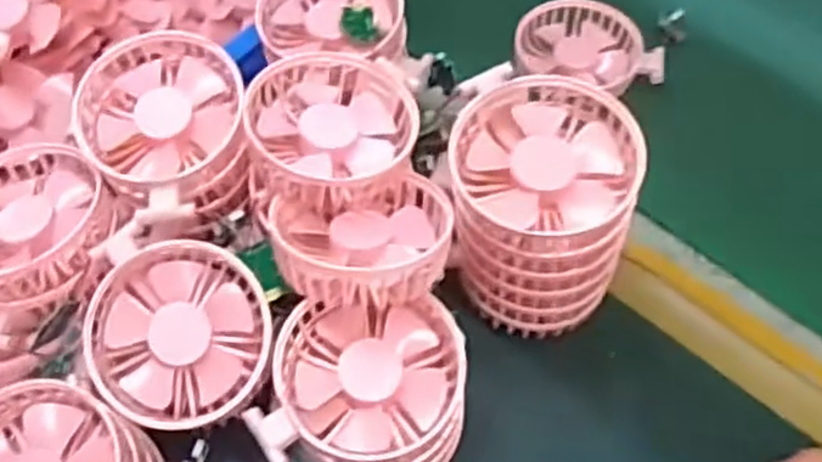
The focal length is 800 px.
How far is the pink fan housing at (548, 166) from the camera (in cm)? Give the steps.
Edges: (449, 157), (646, 157)
True size ~ 9.8 cm
Size in pixels = 646 - 449 = 197 px
Distance = focal length * true size / size in pixels = 800 * 9.8 / 197 = 39.8 cm
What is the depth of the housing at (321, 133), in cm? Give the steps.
Edges: (244, 127), (419, 127)
True size ~ 9.4 cm
Size in pixels = 419 - 244 = 175 px
Distance = focal length * true size / size in pixels = 800 * 9.4 / 175 = 43.0 cm
